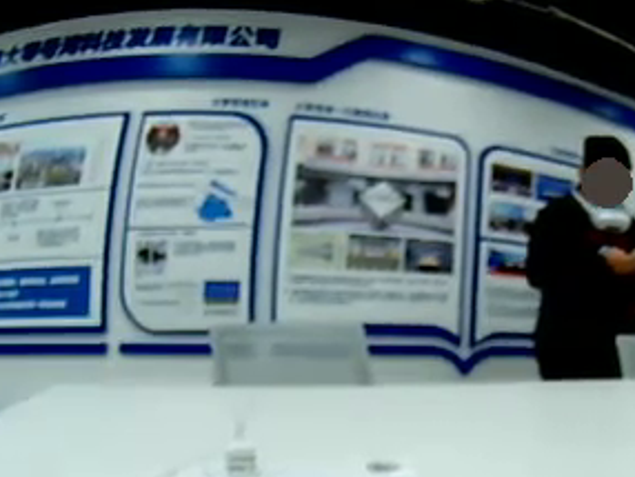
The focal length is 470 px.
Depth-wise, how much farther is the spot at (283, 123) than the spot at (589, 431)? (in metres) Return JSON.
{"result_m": 1.72}
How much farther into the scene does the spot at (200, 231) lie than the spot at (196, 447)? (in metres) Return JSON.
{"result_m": 1.64}
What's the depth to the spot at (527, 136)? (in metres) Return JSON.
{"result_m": 2.49}
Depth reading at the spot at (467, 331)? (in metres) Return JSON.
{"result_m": 2.31}
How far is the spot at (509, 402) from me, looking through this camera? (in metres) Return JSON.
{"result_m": 0.87}
